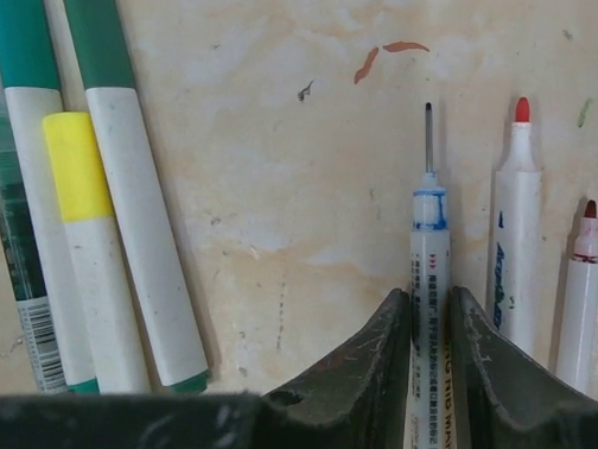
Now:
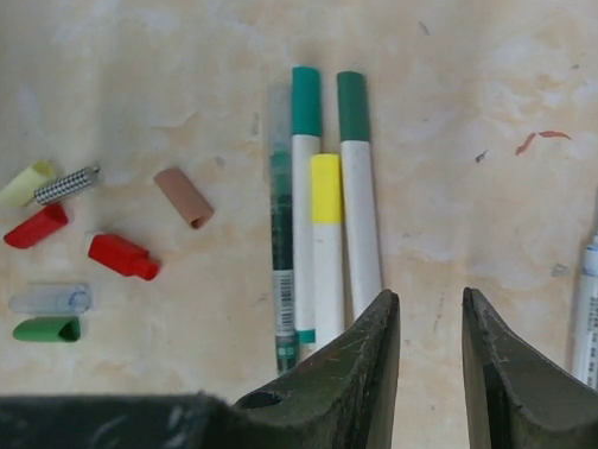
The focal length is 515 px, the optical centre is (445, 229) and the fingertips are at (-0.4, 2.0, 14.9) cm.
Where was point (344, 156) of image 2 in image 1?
[93, 112]
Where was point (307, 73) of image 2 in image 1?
out of view
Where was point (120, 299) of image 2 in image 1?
out of view
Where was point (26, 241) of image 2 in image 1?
out of view
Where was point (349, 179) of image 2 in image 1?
[107, 147]
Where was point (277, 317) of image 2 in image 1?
[36, 370]
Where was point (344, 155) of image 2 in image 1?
[93, 110]
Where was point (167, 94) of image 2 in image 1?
out of view
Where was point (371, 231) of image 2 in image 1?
[159, 221]
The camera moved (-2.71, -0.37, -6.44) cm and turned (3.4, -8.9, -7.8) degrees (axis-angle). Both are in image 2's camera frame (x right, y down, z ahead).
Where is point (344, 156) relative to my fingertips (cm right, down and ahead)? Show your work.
Match in image 1: (93, 112)
Lens distortion: small
With the camera's turn undone = (93, 112) rotated by (-3.4, 8.9, 7.8) degrees = (218, 115)
Disparity in x = 218 - 344 = -126 px
Pixels from centre = 218 - 445 = -227 px
Depth = (focal length · move right - pixels from centre · move ahead) / disparity = (515 · (-2.71) - (-227) · (-6.44)) / (-126) = (-1395.65 - 1461.88) / (-126) = -2857.53 / (-126) = 22.7 cm
Right of the camera = (x - centre x) · depth / focal length = (344 - 445) · 22.7 / 515 = -4.5 cm
Down from the camera = (y - centre y) · depth / focal length = (156 - 229) · 22.7 / 515 = -3.2 cm
Offset = (right, down, depth) - fingertips = (-4.5, -3.2, 22.7) - (-0.4, 2.0, 14.9) = (-4.1, -5.2, 7.8) cm
If I closed now, would that point be between the fingertips? no
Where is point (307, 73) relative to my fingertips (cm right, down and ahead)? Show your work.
Match in image 1: out of view, so can't triangulate
Depth ≈ 22.6 cm
Right of the camera = (x - centre x) · depth / focal length = (307 - 445) · 22.6 / 515 = -6.1 cm
Down from the camera = (y - centre y) · depth / focal length = (73 - 229) · 22.6 / 515 = -6.8 cm
Offset = (right, down, depth) - fingertips = (-6.1, -6.8, 22.6) - (-0.4, 2.0, 14.9) = (-5.7, -8.8, 7.7) cm
If I closed now, would that point be between the fingertips? no
